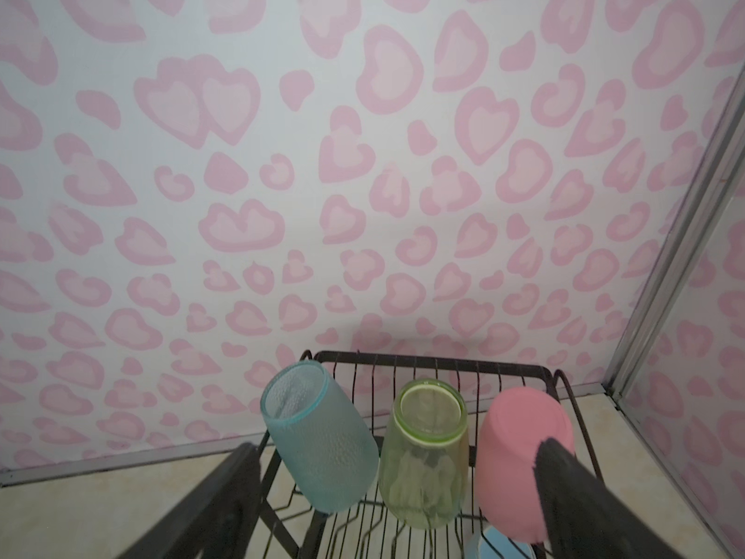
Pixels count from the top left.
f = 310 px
Is the width of the green tumbler at (423, 466) above 30 mm? Write 1 for yes and 0 for no. -> 1
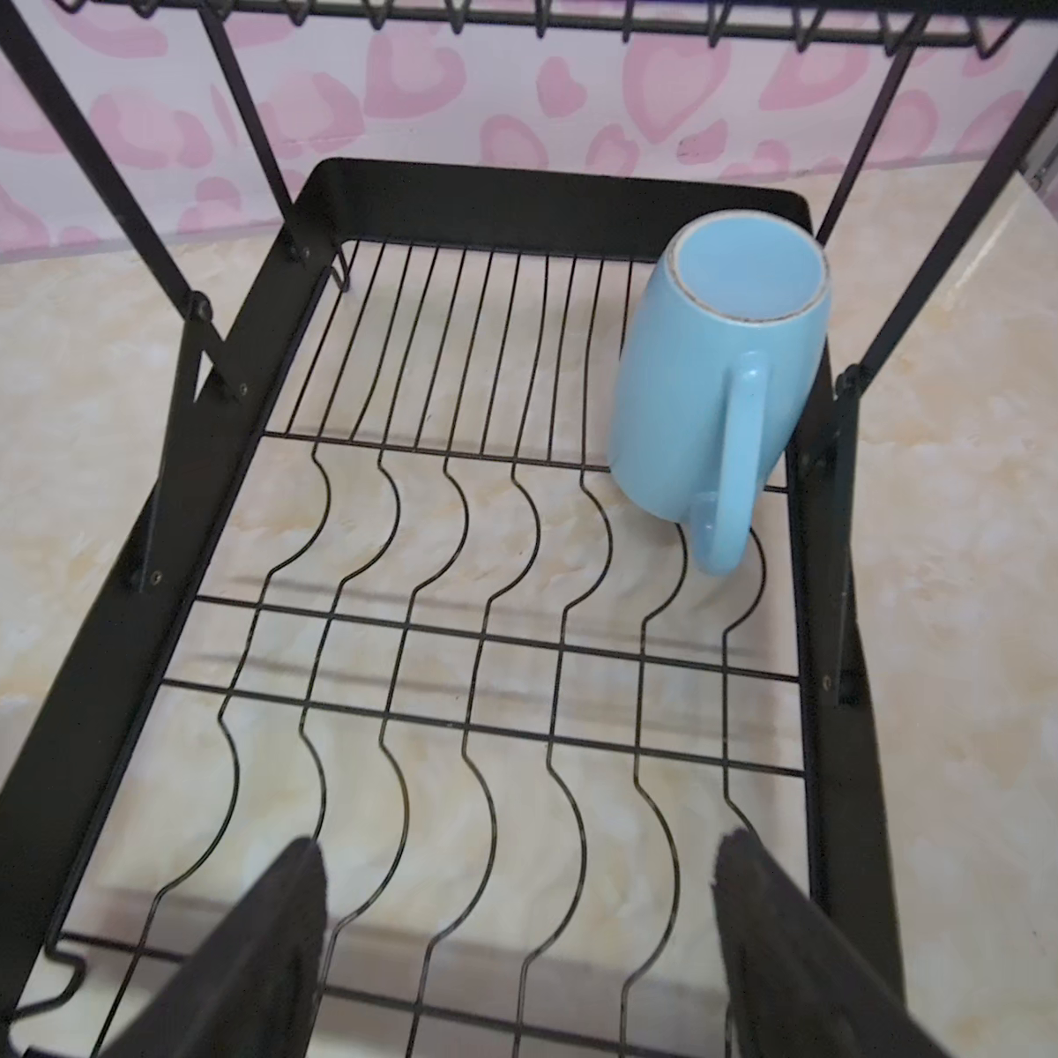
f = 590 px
Is the width of the light blue mug above 50 mm? Write 1 for yes and 0 for no. -> 1
